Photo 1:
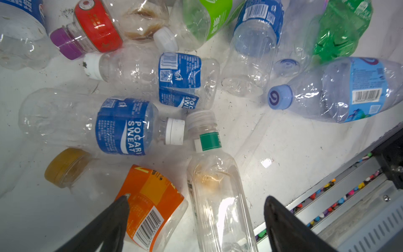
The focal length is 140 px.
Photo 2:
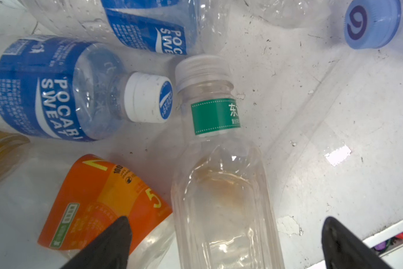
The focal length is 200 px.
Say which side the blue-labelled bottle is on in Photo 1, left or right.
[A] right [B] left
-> A
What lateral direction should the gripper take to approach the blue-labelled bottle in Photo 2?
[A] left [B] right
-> A
